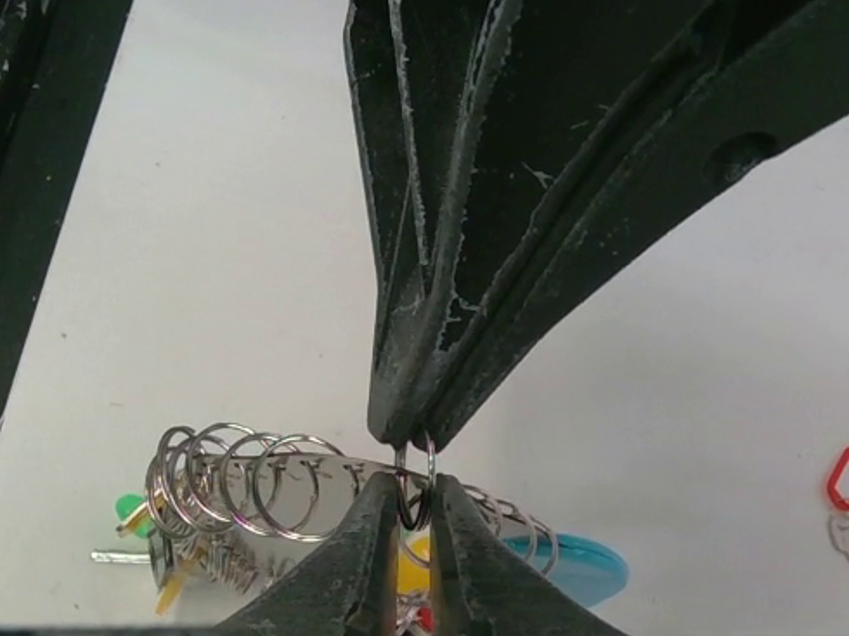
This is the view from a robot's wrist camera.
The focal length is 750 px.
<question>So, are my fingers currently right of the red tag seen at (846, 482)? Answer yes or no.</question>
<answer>No.</answer>
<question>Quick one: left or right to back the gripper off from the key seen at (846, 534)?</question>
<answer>left</answer>
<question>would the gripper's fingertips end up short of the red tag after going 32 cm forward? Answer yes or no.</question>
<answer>No.</answer>
